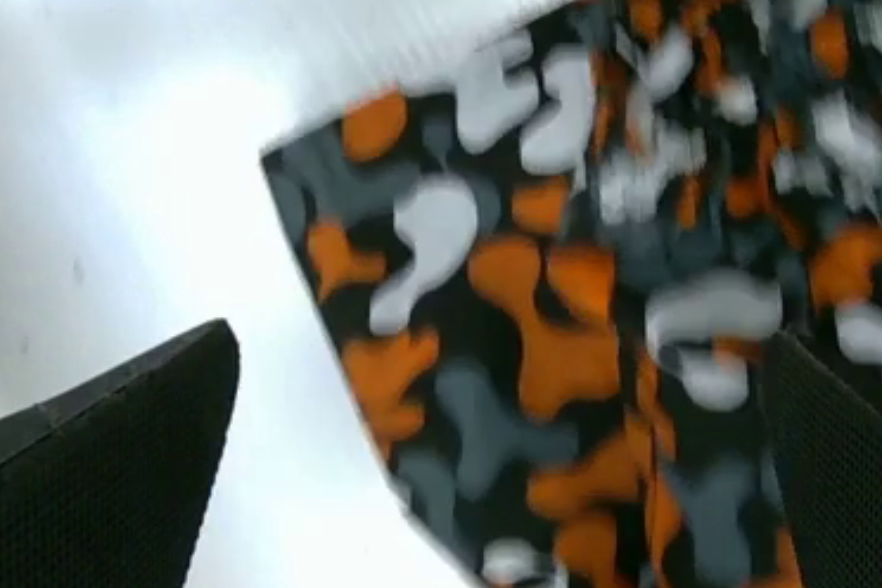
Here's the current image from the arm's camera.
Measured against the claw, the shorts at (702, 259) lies right.
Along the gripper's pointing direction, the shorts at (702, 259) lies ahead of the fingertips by 10.3 cm.
